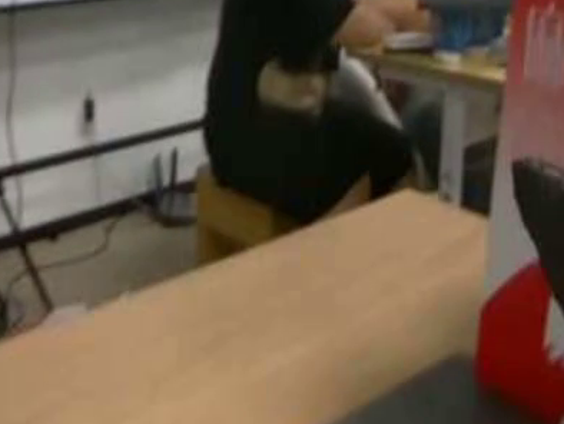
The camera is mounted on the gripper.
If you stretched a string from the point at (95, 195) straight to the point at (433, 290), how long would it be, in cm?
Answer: 241.5 centimetres
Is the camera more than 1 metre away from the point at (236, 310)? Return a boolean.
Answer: false
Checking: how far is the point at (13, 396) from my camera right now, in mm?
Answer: 543 millimetres
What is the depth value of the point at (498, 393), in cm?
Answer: 57.3 centimetres
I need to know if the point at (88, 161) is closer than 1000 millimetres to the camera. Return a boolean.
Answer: false
